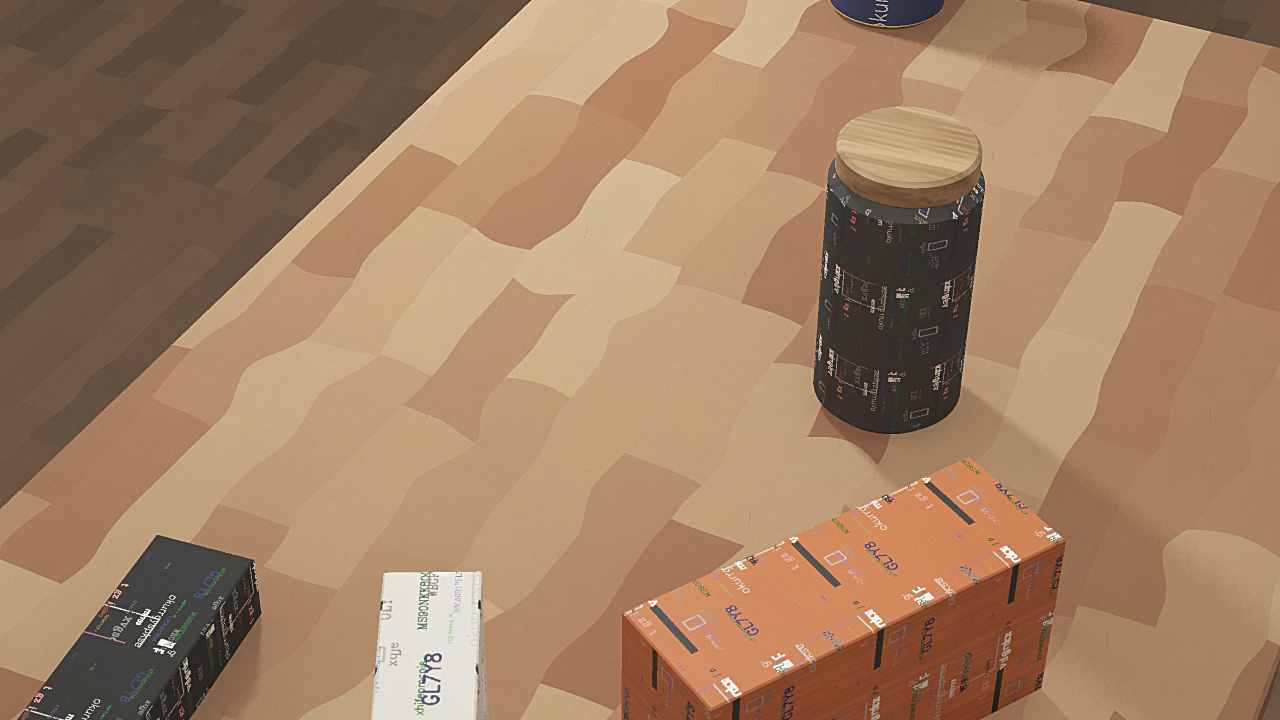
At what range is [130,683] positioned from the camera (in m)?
0.983

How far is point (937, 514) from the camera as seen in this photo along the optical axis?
3.244ft

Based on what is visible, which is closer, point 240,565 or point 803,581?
point 803,581

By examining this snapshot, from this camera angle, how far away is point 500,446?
3.801 ft

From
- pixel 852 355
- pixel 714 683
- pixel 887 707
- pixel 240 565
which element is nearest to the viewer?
pixel 714 683

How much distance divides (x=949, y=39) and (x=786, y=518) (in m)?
0.462

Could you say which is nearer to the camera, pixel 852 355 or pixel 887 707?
pixel 887 707

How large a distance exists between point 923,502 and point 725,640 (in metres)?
0.119

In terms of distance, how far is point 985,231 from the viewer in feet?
4.285

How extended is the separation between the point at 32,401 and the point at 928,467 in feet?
5.466

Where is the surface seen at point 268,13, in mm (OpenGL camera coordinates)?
(-518, 483, -3269)

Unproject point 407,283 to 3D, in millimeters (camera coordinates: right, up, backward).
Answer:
(-125, 41, -1263)

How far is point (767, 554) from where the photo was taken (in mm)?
969

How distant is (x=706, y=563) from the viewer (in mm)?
1094

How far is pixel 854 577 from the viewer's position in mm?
958

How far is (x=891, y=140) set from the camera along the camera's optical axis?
110.0 centimetres

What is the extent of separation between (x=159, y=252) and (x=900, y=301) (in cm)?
185.5

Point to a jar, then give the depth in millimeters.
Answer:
(898,269), 1098 millimeters
